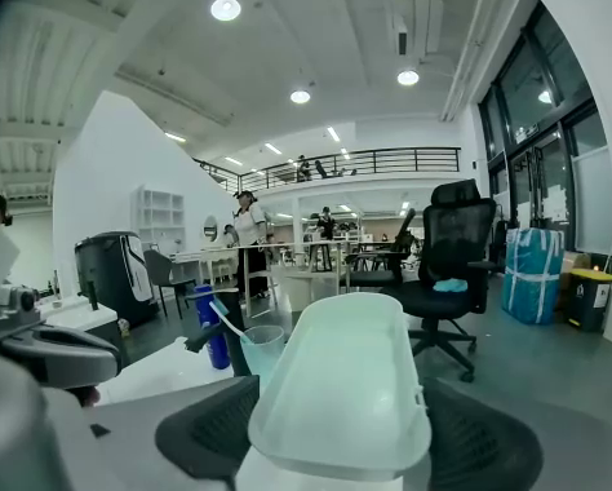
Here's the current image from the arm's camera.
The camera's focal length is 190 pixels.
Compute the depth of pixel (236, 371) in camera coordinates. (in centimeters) 32.4cm
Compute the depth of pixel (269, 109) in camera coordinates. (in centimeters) 570.9cm
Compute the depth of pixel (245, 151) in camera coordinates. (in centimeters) 700.6cm
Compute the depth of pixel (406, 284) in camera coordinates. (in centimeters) 109.8cm
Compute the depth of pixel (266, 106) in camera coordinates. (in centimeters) 563.4cm
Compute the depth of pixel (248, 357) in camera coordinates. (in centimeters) 30.0cm
